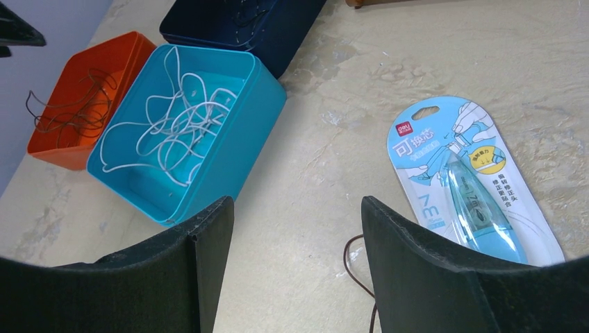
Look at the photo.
Which is nearer in depth, the point at 452,188 or the point at 453,285? Reply in plain English.
Answer:
Of the point at 452,188 and the point at 453,285, nearest the camera position is the point at 453,285.
Which has the larger depth value, the point at 213,62 or the point at 521,223? Reply in plain English.
Answer:
Between the point at 213,62 and the point at 521,223, the more distant from the lens is the point at 213,62.
Distance, the point at 521,223 to the point at 213,62? Reply in plain English.
Answer:
The point at 521,223 and the point at 213,62 sit about 343 mm from each other.
How far does the point at 200,311 lie from the point of view of this shot? Reply in plain English.
Answer:
The depth of the point at 200,311 is 100 mm.
I'd like the distance from the camera to the point at 301,68. Reply in plain English.
Answer:
Looking through the camera, the point at 301,68 is about 338 mm away.
What's the distance to the point at 296,162 from the camera position? Reply in plain English.
Answer:
The distance from the camera to the point at 296,162 is 295 mm.
What's the as-the-crow-flies distance from the point at 200,311 to the point at 296,162? Reply in plain English.
Answer:
The real-world distance between the point at 200,311 and the point at 296,162 is approximately 205 mm.
